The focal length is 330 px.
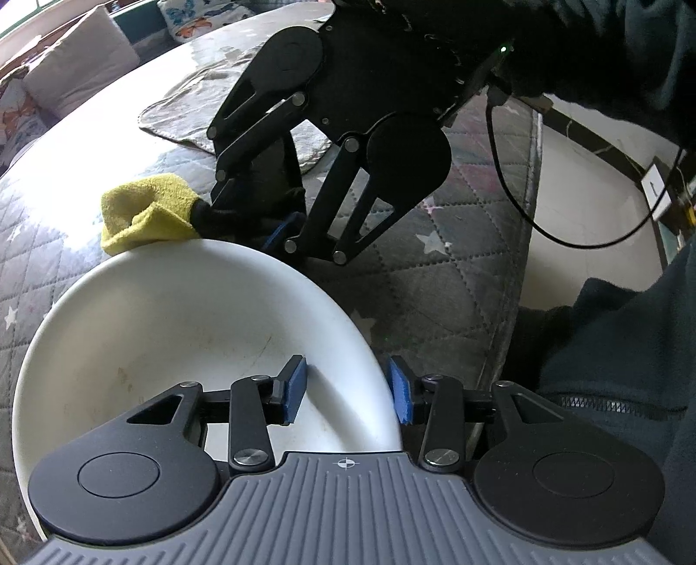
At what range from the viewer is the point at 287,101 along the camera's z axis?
119 mm

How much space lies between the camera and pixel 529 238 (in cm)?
21.2

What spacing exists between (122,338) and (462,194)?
0.244 m

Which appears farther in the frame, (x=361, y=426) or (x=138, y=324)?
(x=138, y=324)

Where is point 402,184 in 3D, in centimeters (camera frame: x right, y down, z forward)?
(2.2, -4.1, 12.4)

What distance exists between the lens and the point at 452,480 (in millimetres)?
53

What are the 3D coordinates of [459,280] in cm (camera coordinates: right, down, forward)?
(6.8, -0.3, 18.7)

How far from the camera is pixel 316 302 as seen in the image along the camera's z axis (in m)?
0.136

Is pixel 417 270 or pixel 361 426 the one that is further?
pixel 417 270

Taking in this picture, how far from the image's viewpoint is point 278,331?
0.475ft

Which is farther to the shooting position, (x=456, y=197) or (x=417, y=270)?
(x=456, y=197)

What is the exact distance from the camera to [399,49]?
0.099m

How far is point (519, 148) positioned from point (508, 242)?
137 mm

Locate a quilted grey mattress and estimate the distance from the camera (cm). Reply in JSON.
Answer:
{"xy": [443, 260], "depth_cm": 19.3}

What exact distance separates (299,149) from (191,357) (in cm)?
18.1

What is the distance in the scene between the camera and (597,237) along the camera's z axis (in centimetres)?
107.2

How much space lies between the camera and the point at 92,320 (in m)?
0.135

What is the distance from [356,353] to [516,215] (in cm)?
17.9
